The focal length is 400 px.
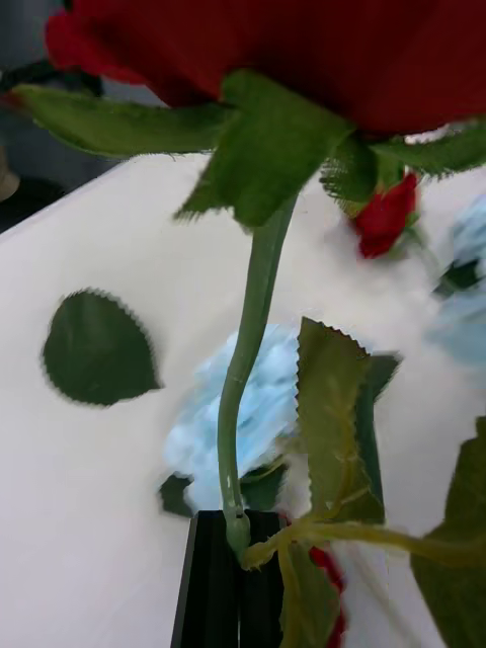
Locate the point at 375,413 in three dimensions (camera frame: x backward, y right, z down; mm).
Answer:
(-358, 121, 81)

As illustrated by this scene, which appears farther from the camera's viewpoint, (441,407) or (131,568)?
(441,407)

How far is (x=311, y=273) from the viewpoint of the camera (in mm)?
400

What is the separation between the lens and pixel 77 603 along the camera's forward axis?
0.873 feet

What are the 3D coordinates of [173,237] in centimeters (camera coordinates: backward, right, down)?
(-38.5, -6.5, -8.4)

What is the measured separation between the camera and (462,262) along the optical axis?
1.393ft

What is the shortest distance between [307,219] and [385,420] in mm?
219

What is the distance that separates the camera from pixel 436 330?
0.405 meters

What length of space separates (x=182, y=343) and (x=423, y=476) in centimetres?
24.1

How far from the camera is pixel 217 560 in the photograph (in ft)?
0.315

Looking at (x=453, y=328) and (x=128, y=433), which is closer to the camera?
(x=128, y=433)

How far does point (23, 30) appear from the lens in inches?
48.98

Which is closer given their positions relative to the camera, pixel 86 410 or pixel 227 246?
pixel 86 410

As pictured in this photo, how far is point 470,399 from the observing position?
0.383 metres

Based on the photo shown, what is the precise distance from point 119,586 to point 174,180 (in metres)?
0.359

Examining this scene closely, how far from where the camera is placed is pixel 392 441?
1.152 ft

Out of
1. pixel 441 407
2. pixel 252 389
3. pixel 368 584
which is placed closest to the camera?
pixel 252 389

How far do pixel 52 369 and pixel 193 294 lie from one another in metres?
0.135

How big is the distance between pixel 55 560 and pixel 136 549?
0.179 ft

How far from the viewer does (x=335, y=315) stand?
0.388m

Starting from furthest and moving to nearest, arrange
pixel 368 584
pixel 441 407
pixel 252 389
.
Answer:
1. pixel 441 407
2. pixel 368 584
3. pixel 252 389

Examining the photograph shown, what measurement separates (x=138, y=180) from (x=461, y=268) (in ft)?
1.163

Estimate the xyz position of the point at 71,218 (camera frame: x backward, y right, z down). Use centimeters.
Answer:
(-37.1, -15.9, -10.0)
